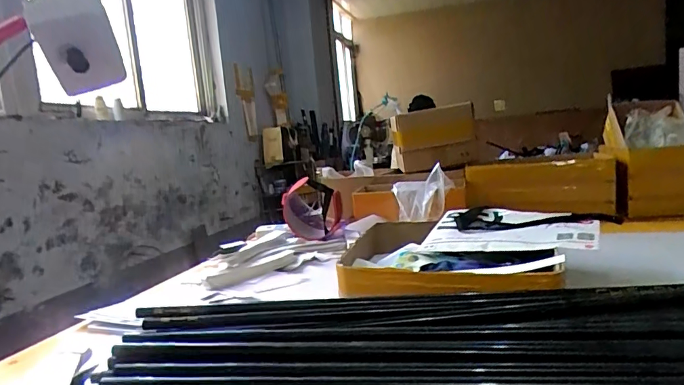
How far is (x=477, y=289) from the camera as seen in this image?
650mm

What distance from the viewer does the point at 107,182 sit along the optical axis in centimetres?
203.2

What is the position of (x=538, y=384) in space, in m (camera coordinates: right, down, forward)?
(0.201, 0.197, 0.449)

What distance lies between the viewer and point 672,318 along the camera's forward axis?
532mm

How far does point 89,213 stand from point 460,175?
1.60 meters

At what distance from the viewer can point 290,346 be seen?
53.6 centimetres

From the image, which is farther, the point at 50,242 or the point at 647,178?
the point at 50,242

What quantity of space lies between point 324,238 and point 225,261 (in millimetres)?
306

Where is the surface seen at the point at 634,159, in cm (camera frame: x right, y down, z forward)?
(80.5, -9.0, 120.7)

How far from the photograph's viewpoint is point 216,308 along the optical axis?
0.61m

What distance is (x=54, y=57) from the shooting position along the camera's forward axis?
42.6 centimetres

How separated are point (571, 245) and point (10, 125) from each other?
193.2cm

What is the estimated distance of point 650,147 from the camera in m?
1.20

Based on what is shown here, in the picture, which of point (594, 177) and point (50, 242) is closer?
point (594, 177)

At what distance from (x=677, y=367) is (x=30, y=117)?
2.12 m

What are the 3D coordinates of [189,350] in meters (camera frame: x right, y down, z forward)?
(-0.186, 0.194, 0.536)

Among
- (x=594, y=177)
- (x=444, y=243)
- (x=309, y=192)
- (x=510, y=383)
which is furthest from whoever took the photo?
(x=309, y=192)

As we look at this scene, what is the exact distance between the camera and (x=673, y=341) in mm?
486

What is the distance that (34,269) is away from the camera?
5.553ft

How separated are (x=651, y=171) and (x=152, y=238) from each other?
2.13 m

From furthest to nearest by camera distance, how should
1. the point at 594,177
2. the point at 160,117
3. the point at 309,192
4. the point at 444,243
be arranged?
the point at 160,117
the point at 309,192
the point at 594,177
the point at 444,243

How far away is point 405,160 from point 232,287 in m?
0.73

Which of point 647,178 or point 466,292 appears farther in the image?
point 647,178
